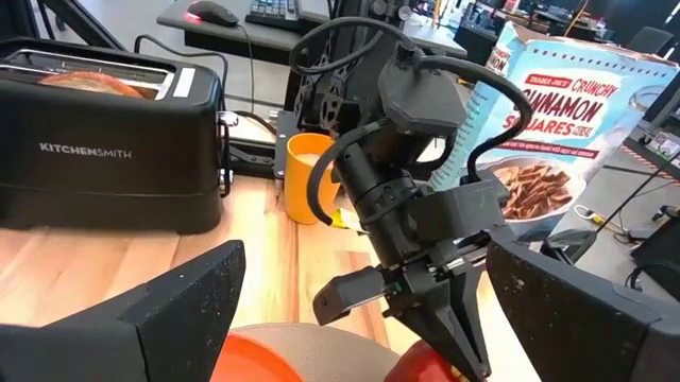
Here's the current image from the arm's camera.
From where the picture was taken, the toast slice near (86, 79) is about 0.308m away.
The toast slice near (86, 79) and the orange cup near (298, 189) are 0.234m apart.
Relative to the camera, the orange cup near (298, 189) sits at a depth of 0.423m.
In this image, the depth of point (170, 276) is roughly 0.077m.
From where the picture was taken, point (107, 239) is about 0.367m away.
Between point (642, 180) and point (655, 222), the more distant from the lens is point (642, 180).
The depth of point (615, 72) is 0.353m.
